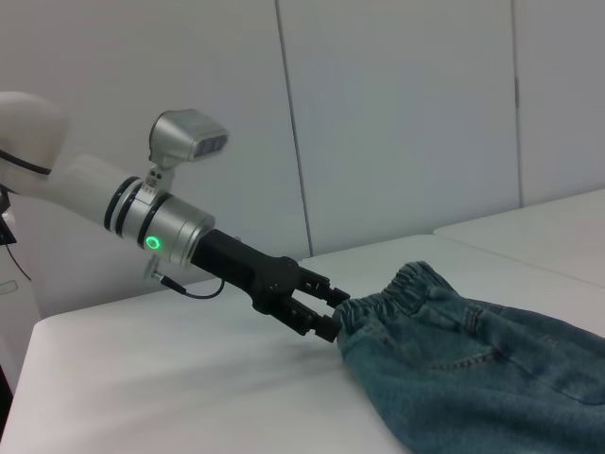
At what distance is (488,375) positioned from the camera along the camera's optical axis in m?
0.43

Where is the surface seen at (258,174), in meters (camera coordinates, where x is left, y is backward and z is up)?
(0.071, -0.806, 0.076)

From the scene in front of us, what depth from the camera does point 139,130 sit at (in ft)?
2.43

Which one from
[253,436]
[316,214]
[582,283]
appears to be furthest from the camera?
[316,214]

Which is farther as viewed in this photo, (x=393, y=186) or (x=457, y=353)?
(x=393, y=186)

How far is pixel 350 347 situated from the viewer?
47.2cm

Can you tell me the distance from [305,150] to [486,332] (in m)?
0.43

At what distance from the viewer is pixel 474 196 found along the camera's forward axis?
926 millimetres

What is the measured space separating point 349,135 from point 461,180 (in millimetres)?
208

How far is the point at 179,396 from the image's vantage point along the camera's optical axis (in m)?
0.47

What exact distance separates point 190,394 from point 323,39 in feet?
1.70

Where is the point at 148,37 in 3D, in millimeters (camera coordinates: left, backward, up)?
(199, -718, 238)

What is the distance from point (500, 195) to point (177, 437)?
0.70m

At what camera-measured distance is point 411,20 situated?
0.82 meters

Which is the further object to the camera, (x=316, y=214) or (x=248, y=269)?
(x=316, y=214)

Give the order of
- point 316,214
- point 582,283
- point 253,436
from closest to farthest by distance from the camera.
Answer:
point 253,436 → point 582,283 → point 316,214

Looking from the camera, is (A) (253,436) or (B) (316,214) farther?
(B) (316,214)

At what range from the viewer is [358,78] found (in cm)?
81.5

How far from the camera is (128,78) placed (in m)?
0.72

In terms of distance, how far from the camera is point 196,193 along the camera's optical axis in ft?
2.58

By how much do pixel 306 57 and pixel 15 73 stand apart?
362 mm

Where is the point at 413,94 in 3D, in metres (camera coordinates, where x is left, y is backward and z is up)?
(-0.154, -0.846, 0.198)

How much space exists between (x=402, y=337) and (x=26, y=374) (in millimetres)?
365
